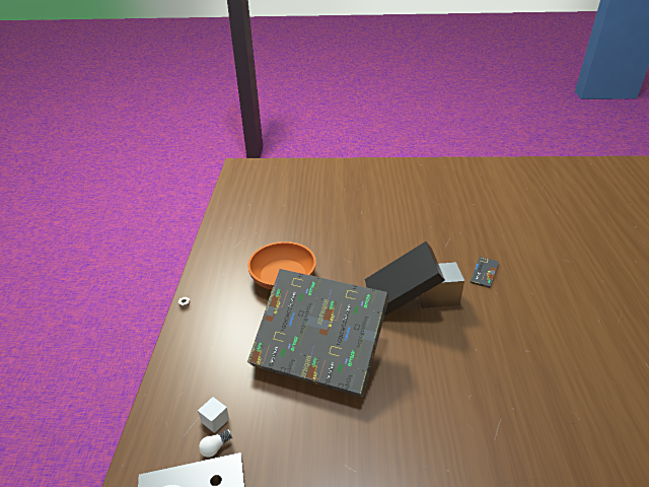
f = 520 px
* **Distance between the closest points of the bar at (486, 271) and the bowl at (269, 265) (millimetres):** 263
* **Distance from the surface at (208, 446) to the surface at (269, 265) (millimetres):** 364
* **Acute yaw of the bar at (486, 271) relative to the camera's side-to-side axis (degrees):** 64
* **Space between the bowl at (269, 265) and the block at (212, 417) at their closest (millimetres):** 220
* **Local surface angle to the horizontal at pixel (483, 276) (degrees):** 0
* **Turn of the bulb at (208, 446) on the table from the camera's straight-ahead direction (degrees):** 54
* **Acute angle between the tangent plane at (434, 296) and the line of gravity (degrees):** 0
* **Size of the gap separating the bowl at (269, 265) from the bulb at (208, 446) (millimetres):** 255
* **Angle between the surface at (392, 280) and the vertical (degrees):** 54
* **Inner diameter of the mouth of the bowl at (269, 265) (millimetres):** 109
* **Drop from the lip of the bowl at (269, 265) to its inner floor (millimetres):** 26
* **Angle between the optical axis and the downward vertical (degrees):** 53
